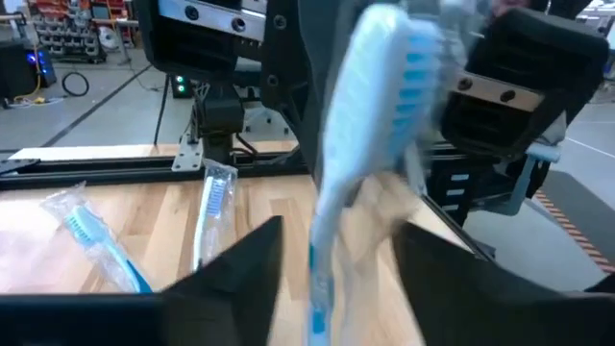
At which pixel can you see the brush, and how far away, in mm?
(370, 135), 79 mm

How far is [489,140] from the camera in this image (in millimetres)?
146

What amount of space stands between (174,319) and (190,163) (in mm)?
571

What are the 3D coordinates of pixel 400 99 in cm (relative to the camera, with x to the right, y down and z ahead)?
(2.2, -1.9, 7.7)

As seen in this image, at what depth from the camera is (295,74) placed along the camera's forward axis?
0.134m

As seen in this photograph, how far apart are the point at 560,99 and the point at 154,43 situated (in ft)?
0.575

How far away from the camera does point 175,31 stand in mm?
139

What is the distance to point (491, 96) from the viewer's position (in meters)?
0.134

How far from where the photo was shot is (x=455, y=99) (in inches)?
5.66

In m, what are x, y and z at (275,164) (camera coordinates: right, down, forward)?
(-0.069, -0.022, 0.616)

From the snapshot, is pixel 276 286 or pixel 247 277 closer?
pixel 247 277

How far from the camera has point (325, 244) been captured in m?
0.092

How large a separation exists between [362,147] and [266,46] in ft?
0.249

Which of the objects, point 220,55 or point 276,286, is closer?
point 276,286

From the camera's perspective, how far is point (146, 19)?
13.0 cm

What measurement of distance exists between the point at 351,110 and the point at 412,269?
4.9cm

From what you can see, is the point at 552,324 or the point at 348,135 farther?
the point at 348,135

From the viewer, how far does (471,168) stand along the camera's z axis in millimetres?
714
